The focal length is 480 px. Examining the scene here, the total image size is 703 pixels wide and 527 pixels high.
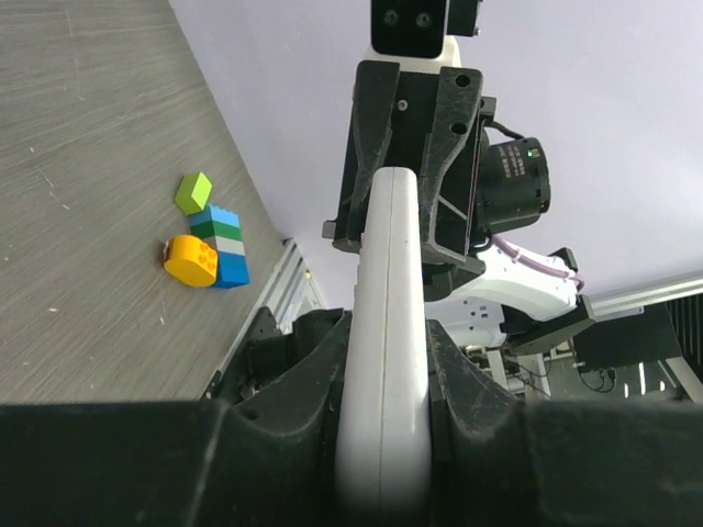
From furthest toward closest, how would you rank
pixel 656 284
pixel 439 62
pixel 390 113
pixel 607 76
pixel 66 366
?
pixel 656 284, pixel 607 76, pixel 66 366, pixel 439 62, pixel 390 113

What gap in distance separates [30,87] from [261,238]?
396mm

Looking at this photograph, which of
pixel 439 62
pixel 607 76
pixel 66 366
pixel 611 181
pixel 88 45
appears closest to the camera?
pixel 439 62

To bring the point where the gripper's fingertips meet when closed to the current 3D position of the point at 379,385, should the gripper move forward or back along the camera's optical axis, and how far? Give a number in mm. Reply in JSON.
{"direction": "back", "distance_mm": 64}

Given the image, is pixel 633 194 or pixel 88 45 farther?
pixel 633 194

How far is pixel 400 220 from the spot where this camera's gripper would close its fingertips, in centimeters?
3.3

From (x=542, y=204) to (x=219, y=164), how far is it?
52.6cm

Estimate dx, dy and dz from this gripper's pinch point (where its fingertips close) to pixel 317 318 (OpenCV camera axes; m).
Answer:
(-0.052, 0.052, 0.460)

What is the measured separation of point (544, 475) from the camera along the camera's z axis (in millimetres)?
33

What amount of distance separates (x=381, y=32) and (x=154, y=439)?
0.275 m

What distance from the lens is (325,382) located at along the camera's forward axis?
0.091 meters

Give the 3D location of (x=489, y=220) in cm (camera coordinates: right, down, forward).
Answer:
(9.9, -3.1, 33.3)

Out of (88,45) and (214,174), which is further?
(214,174)

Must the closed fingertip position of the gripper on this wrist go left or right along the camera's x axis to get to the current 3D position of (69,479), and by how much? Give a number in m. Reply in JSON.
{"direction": "left", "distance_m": 0.029}

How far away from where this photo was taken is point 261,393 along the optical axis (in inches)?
3.39

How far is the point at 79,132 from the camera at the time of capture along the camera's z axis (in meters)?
0.477

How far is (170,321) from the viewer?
1.738 ft

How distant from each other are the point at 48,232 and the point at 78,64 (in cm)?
19.4

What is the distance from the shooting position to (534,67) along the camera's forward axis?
706mm

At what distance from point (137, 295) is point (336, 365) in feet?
1.459

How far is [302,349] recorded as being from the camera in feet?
1.963

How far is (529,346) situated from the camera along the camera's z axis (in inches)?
21.83

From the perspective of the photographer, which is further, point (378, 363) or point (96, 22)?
point (96, 22)

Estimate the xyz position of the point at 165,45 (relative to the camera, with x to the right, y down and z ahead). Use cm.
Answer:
(-25.0, -29.5, 66.4)

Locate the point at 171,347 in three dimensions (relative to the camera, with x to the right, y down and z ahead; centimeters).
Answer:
(-18.9, 8.9, 52.1)

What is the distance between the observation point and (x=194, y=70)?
0.724 m

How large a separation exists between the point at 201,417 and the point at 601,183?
2.855 feet
